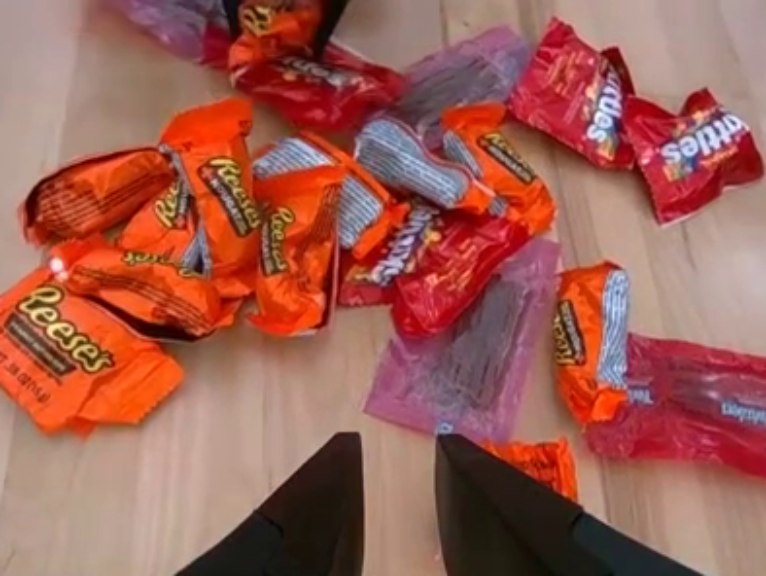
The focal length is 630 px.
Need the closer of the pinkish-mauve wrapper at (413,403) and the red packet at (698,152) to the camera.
The pinkish-mauve wrapper.
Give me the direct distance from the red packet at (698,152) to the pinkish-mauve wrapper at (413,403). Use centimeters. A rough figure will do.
Approximately 20 centimeters.
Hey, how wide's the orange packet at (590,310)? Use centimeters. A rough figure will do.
Something like 3 centimeters.
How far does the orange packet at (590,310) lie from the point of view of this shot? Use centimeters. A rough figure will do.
Roughly 27 centimeters from the viewpoint.
